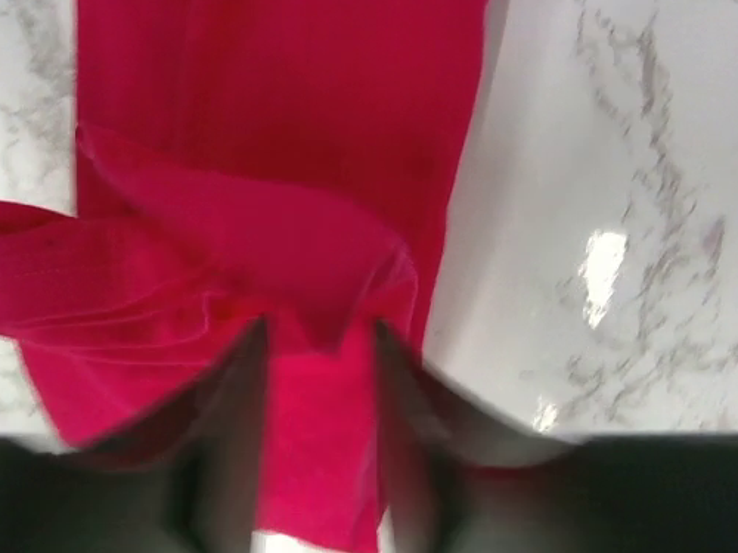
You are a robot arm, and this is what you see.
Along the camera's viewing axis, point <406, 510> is 73 millimeters out.
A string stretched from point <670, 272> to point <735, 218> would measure 26 millimeters.
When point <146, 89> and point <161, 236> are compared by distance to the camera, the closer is point <161, 236>.
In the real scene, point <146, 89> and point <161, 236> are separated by 96 millimeters, point to point.
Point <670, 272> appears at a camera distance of 211 millimeters.
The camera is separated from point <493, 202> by 220 millimeters.
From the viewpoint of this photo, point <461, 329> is 237 millimeters away.
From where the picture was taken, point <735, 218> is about 201 millimeters away.
